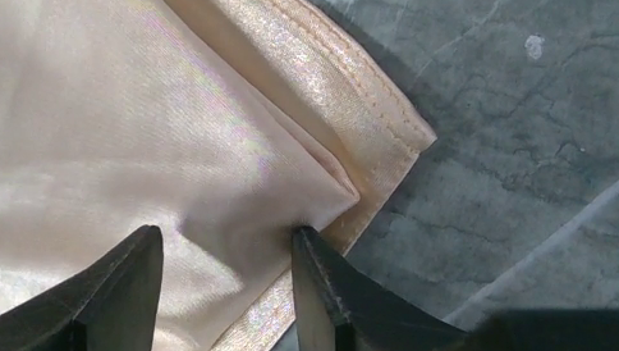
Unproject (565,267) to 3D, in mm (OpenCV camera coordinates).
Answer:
(58, 21, 134)

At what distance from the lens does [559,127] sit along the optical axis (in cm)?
12.8

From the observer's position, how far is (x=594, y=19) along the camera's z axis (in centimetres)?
12.2

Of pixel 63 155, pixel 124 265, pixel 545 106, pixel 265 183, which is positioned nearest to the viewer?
pixel 124 265

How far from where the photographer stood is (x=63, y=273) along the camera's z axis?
18.9 centimetres

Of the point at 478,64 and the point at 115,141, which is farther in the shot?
the point at 115,141

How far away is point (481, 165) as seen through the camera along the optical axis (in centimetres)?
13.6

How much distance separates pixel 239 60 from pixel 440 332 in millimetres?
96

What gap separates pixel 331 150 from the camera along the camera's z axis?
0.475 ft

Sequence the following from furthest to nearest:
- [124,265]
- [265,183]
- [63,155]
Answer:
[63,155], [265,183], [124,265]

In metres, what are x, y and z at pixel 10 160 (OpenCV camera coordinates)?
(-0.107, -0.005, 0.188)

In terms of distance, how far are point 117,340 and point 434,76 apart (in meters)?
0.092

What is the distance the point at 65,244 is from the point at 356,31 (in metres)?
0.123

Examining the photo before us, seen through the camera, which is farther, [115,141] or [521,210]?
[115,141]

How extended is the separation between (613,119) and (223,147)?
92 millimetres

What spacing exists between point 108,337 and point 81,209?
10.3 centimetres

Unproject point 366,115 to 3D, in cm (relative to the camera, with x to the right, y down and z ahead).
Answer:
(1.4, -1.5, 14.0)

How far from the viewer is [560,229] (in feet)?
0.435

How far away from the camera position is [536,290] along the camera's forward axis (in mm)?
138

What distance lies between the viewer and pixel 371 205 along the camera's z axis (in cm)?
14.5

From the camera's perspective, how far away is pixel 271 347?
0.166 m

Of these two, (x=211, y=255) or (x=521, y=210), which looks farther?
(x=211, y=255)

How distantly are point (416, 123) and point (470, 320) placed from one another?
5.2cm
